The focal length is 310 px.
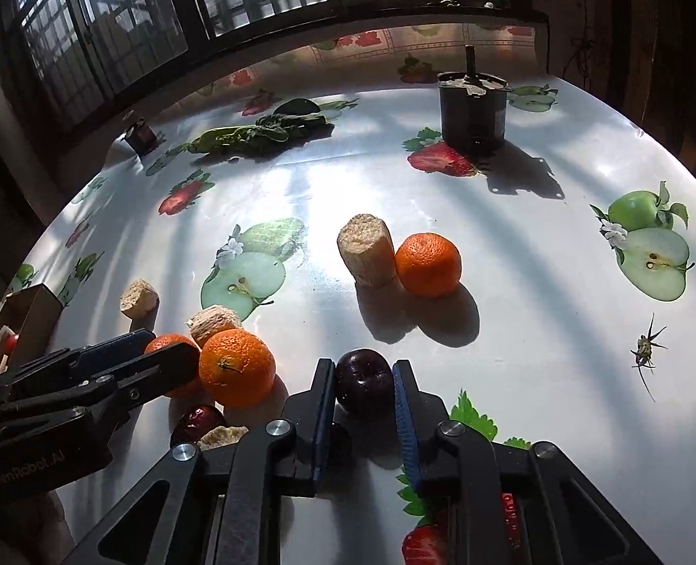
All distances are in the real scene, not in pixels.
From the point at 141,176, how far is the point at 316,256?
41.0cm

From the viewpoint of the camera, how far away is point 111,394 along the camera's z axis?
0.279 feet

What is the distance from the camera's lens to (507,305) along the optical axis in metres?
0.138

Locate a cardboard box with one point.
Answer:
(31, 307)

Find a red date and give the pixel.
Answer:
(198, 421)

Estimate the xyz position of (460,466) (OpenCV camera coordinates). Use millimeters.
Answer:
(26, 44, 61)

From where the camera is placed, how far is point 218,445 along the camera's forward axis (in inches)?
4.03

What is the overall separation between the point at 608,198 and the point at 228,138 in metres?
0.388

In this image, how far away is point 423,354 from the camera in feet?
0.438

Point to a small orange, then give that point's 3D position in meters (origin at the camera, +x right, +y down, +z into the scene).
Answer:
(427, 264), at (0.035, -0.008, 0.134)

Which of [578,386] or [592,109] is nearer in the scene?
[578,386]

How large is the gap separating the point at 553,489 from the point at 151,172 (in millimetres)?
545

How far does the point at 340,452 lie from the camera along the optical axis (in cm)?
10.5

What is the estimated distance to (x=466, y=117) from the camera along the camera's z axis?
0.210 m

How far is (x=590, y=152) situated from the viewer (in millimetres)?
195

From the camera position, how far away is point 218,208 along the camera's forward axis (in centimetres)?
25.4

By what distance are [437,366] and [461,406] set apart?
2.1 centimetres

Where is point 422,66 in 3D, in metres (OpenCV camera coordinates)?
(0.113, -0.341, 0.393)

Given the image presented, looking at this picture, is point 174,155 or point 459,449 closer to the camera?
point 459,449

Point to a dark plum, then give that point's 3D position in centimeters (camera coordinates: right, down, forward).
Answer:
(364, 381), at (0.6, 3.7, 11.2)

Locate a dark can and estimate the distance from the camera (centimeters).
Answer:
[473, 112], 20.4 centimeters

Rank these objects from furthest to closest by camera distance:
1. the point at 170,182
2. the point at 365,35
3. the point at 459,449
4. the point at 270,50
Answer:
the point at 270,50
the point at 365,35
the point at 170,182
the point at 459,449

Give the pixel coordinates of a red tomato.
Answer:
[10, 341]
